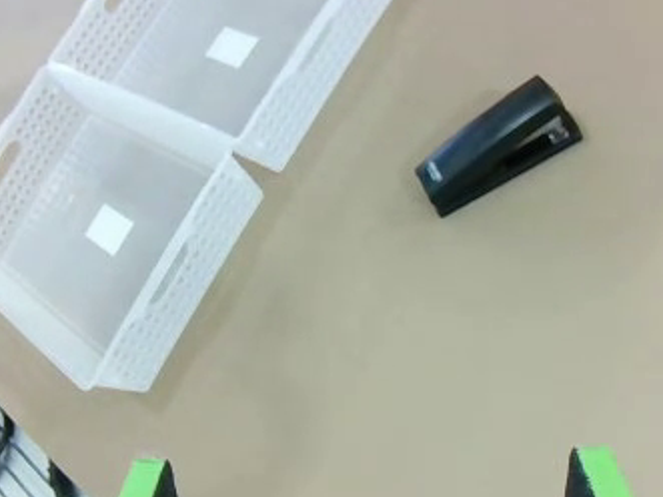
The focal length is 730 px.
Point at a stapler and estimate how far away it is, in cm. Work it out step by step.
Location: (501, 145)
Endpoints: (422, 185), (563, 105)
Size in pixels = √((563 − 422)² + (185 − 105)²) = 162 px
Physical size ≈ 11.1 cm
Distance = focal length × physical size ÷ size in pixels = 730 × 11.1 ÷ 162 = 50.0 cm
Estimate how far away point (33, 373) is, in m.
0.634
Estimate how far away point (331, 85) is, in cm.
59.9
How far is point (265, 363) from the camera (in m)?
0.543
